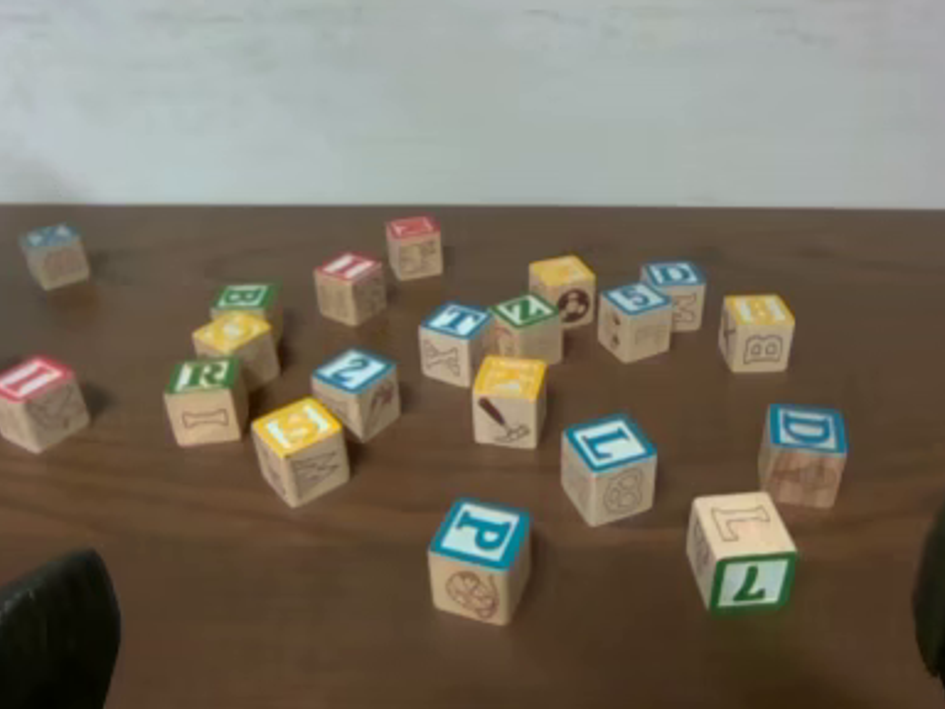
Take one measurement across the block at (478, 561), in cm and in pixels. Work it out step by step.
Actual span ≈ 4.2 cm
Endpoints: (465, 617), (493, 504)
Apparent span = √((493 − 465)² + (617 − 504)²) = 116 px
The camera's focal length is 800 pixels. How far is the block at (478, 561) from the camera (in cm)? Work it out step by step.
Depth = focal length × actual span / apparent span = 800 × 4.2 / 116 = 29.0 cm
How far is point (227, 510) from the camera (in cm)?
34.7
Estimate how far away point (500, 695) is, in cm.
27.0
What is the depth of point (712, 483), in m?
0.36
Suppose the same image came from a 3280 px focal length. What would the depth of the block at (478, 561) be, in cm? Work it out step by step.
Depth = focal length × actual span / apparent span = 3280 × 4.2 / 116 = 118.8 cm
